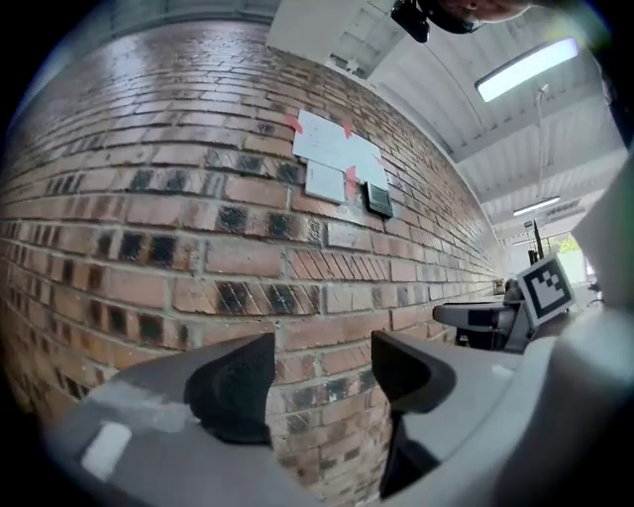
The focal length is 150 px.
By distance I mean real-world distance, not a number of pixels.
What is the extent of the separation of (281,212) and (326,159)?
0.191 metres

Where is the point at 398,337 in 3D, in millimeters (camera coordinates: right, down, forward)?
(44, 45, 75)

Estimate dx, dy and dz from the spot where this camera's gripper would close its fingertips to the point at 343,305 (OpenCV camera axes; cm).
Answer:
(3.3, 3.5, 16.3)

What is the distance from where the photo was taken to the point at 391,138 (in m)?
0.537

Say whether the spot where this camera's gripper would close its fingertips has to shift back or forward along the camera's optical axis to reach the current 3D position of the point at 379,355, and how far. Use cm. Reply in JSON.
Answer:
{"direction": "back", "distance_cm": 3.2}

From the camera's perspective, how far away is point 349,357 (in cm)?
25.7

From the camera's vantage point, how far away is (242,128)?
0.806 ft

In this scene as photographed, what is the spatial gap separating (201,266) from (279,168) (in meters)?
0.229

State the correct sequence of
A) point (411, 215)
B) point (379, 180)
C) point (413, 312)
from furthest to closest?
point (411, 215), point (379, 180), point (413, 312)

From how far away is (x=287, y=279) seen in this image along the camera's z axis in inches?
9.39

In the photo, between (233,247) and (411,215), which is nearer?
(233,247)

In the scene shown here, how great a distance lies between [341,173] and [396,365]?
37.0 cm

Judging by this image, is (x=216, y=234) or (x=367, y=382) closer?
(x=216, y=234)

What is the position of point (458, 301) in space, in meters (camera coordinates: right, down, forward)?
(0.615, 0.195, 0.521)

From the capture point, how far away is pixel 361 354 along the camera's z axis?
268 mm

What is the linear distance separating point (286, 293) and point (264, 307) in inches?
1.63

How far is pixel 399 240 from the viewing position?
38.4 centimetres

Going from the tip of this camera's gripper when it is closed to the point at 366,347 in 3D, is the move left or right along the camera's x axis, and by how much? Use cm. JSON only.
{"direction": "right", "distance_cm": 8.4}

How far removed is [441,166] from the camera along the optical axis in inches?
32.96

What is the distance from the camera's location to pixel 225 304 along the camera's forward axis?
0.191 metres

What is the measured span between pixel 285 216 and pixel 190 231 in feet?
0.518

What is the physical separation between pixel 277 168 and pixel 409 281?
42.1 cm

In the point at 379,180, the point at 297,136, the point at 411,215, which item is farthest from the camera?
the point at 411,215

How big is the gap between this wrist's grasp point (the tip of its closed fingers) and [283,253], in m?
0.162

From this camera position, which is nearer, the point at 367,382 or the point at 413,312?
the point at 367,382

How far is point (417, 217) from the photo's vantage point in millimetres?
461

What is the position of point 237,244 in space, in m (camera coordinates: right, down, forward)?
(-0.130, -0.022, 0.214)
